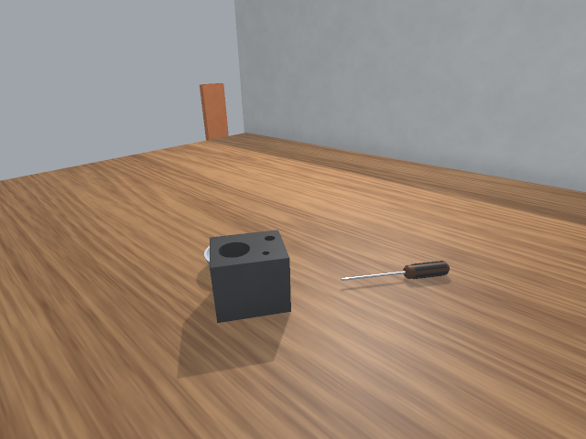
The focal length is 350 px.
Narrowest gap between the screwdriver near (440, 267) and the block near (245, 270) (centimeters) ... 7 centimetres
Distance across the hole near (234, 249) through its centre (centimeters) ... 3 centimetres
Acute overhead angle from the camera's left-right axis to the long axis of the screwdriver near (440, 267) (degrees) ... 9°
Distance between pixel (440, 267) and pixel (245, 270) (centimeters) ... 25 centimetres
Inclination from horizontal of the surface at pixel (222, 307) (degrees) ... 90°
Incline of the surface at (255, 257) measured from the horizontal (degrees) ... 1°
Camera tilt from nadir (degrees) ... 65°
